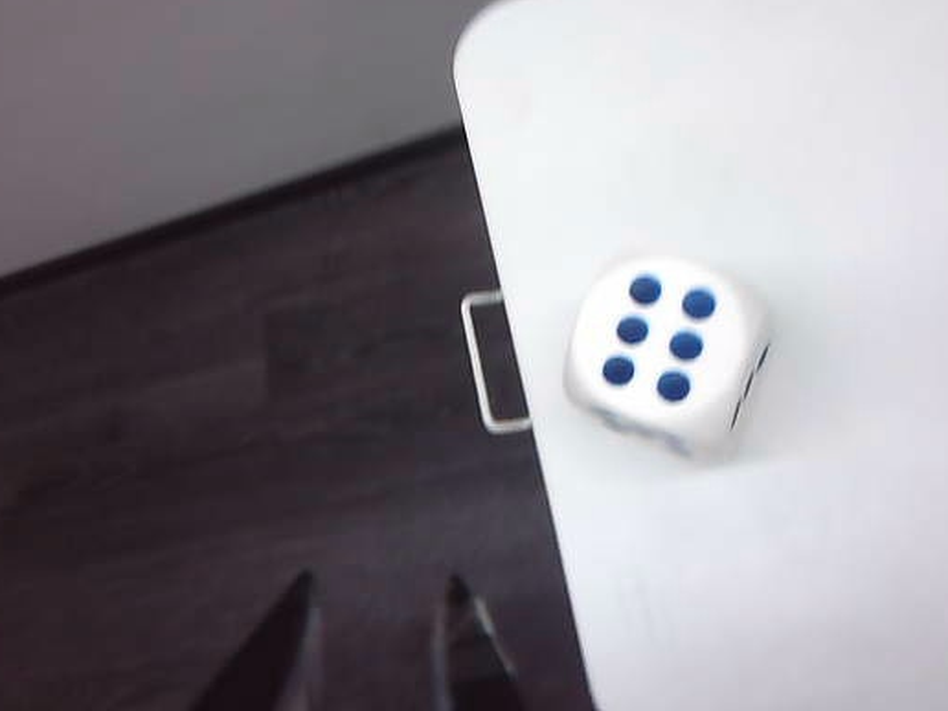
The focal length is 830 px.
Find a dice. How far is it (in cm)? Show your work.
Position in the image: (671, 338)
Edge pixels: (579, 315), (752, 382)
Size in the image = √((752 − 579)² + (382 − 315)²) = 186 px
Real size ≈ 8.2 cm
Distance = focal length × real size ÷ size in the image = 830 × 8.2 ÷ 186 = 36.6 cm
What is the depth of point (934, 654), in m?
0.375
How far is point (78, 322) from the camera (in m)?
1.575
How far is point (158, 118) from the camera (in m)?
1.192
